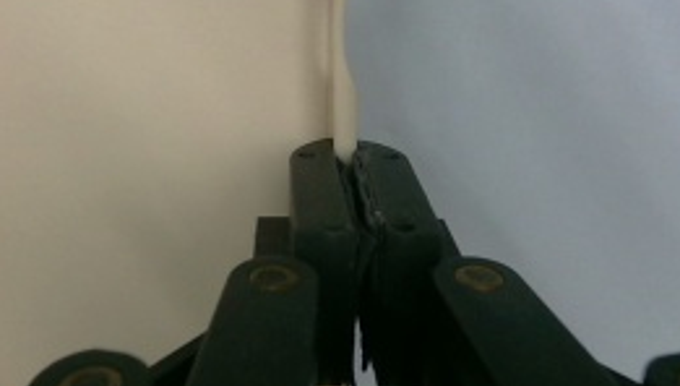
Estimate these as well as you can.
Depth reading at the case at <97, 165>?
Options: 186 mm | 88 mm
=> 88 mm
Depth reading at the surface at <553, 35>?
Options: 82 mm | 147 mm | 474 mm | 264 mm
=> 147 mm
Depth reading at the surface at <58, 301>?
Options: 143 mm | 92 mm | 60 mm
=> 92 mm
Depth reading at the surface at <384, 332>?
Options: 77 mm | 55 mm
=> 77 mm
